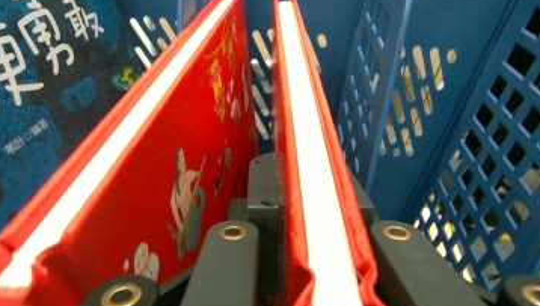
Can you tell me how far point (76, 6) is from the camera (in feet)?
0.524

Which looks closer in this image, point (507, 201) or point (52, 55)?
point (52, 55)

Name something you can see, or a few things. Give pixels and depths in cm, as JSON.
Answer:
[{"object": "dark blue book", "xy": [15, 62], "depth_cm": 12.9}]

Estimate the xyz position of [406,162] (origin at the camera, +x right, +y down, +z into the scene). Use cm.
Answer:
(10.9, 0.7, 26.1)

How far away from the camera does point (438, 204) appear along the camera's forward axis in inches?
9.57

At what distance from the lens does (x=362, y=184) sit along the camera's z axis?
0.471 feet

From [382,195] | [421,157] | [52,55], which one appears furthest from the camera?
[382,195]

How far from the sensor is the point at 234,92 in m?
0.162

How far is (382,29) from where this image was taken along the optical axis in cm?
14.5

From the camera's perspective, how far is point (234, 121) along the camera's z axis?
0.536 feet

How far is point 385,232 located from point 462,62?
18.7 centimetres

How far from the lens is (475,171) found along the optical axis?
20.2 centimetres

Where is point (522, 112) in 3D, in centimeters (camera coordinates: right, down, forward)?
(13.0, -2.1, 16.9)

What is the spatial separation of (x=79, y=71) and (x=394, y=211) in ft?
0.862

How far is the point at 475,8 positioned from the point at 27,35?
0.227 metres

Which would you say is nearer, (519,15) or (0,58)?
(0,58)

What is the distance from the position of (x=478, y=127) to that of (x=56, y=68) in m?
0.234

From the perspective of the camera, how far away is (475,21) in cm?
19.4
